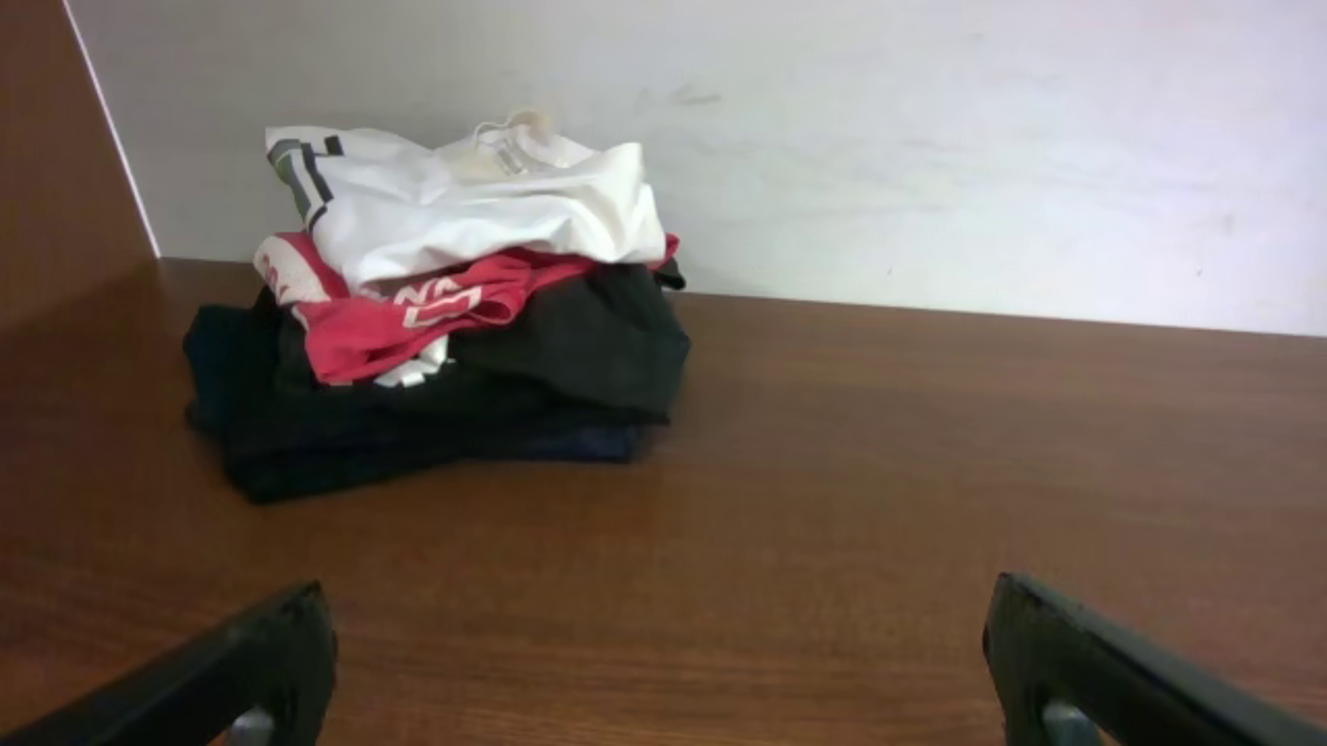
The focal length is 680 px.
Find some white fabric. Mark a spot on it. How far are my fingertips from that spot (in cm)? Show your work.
Where the fingertips would meet: pixel (659, 613), depth ≈ 9.5 cm
White fabric: pixel (513, 187), depth ≈ 39.4 cm
Ahead = object depth - fingertip depth = 39.4 - 9.5 = 29.9 cm
Right of the fingertips ≈ -8.9 cm
Down from the fingertips ≈ -14.4 cm
Distance = √(ahead² + right² + down²) = √(29.9² + (-8.9)² + (-14.4)²) = 34.4 cm
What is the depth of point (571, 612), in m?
0.307
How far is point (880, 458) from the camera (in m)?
0.418
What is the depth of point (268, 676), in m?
0.079
